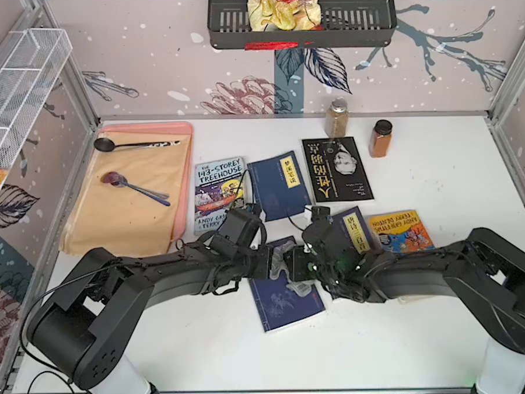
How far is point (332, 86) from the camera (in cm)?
123.0
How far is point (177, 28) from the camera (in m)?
1.076
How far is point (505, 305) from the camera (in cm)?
47.9
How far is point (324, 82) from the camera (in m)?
1.217
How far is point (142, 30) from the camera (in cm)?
107.6
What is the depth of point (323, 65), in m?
1.177
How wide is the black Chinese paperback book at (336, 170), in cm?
14.5
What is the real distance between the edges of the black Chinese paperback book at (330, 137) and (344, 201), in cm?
20.5
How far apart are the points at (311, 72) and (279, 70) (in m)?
0.091
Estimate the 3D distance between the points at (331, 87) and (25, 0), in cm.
79.2
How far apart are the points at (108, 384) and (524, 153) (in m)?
1.125
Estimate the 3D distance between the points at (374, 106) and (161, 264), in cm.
87.2
